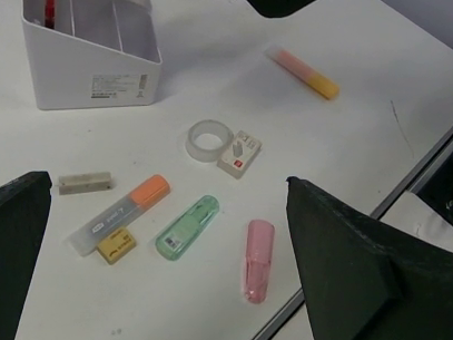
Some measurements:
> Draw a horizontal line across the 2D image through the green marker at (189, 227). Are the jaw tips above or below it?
The jaw tips appear above the green marker at (189, 227) in the 2D image.
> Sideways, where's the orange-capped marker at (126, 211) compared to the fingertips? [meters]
0.053 meters to the left or so.
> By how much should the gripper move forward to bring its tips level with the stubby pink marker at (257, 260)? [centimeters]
It's 10.2 centimeters.
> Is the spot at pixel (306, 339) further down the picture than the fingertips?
Yes.
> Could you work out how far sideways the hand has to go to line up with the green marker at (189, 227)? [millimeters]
Just about 11 millimeters to the right.
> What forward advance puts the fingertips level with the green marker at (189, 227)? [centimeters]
The green marker at (189, 227): 12.9 centimeters.
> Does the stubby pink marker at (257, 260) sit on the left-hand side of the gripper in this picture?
No.
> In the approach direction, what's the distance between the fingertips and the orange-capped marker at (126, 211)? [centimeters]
Looks like 14.0 centimeters.
